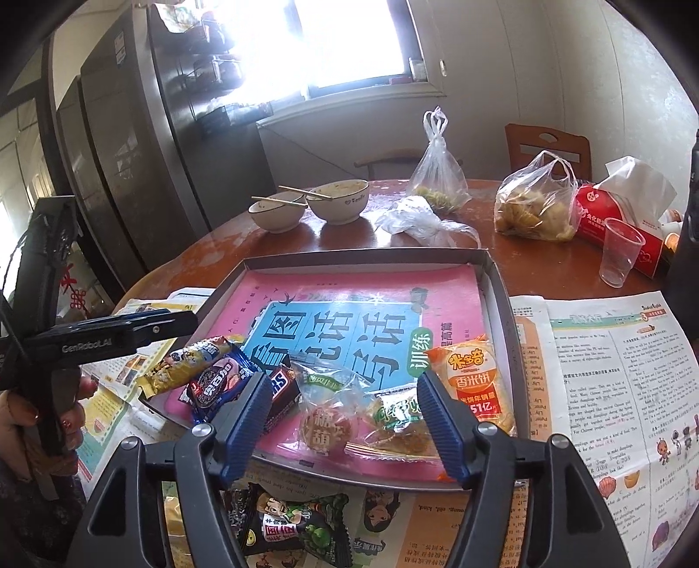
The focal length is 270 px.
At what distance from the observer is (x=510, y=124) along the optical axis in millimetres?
727

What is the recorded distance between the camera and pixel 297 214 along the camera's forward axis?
1.520 feet

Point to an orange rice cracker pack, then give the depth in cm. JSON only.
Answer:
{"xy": [475, 380], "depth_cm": 15.1}

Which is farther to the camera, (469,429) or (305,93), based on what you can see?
(305,93)

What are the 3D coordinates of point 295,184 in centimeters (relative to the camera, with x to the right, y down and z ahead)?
(-26.9, -63.4, 128.1)

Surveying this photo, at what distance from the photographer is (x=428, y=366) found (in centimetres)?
19.6

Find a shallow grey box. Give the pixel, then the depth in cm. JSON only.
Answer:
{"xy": [498, 280], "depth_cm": 21.6}

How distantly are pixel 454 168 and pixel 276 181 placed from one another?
3.752 ft

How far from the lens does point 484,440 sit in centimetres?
6.6

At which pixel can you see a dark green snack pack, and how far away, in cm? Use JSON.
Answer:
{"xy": [296, 529], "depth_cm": 10.5}

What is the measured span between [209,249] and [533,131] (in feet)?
3.979

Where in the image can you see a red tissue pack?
(611,219)

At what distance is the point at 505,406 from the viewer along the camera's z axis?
0.429ft

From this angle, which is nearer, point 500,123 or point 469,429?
point 469,429

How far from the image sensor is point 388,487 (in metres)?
0.112

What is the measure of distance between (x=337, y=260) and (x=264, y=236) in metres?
0.256

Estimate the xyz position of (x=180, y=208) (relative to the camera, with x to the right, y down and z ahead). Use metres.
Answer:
(-0.566, -0.332, 0.743)

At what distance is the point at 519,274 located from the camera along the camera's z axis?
0.890 feet

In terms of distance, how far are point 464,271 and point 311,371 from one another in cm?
18.8

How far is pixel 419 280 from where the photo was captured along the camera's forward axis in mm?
273

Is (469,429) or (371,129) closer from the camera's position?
(469,429)

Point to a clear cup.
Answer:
(620, 254)
